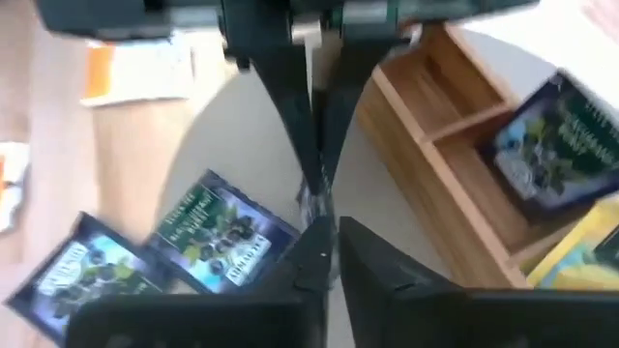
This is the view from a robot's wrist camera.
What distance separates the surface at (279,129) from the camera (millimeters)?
About 236 millimeters.
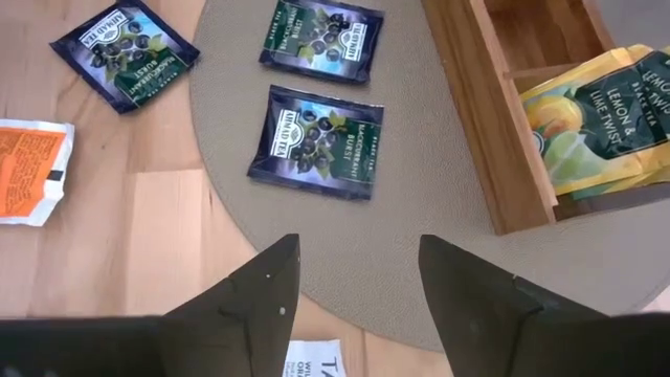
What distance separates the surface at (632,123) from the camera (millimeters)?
About 166 millimeters.
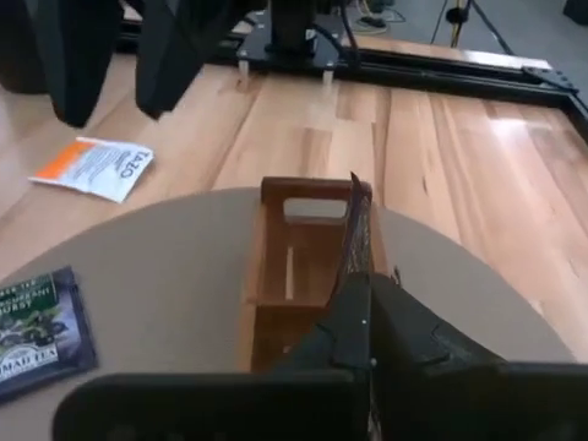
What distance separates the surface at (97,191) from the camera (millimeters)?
About 326 millimeters.
